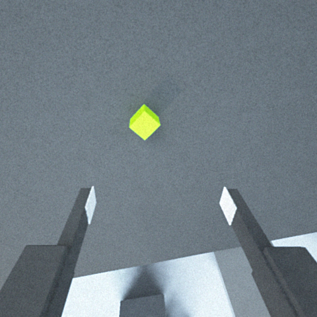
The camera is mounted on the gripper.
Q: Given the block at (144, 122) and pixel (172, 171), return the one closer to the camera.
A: the block at (144, 122)
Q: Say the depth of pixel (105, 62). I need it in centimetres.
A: 16 cm
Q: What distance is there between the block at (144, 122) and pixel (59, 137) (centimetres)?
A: 9 cm
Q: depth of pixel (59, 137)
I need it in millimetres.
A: 188 mm
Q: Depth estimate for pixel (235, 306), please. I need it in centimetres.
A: 146 cm
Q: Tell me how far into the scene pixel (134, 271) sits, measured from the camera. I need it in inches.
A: 76 in
